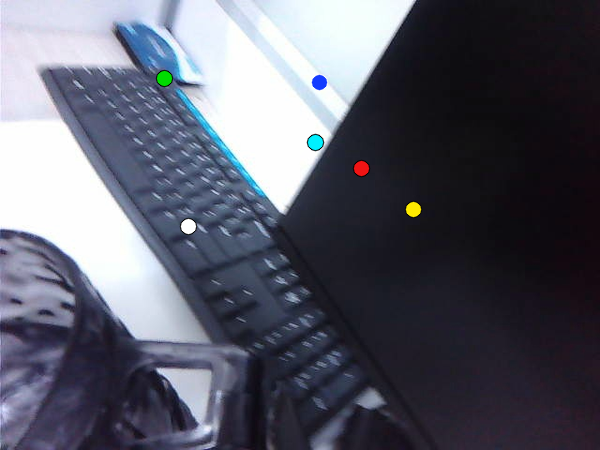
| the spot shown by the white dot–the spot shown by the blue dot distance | 0.245 meters |
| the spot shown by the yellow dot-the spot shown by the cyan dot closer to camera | the spot shown by the yellow dot |
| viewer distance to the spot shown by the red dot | 0.254 meters |
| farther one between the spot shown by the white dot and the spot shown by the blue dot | the spot shown by the blue dot |
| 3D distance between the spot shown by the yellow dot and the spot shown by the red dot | 0.042 meters |
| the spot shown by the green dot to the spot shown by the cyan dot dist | 0.199 meters |
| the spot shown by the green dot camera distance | 0.520 meters |
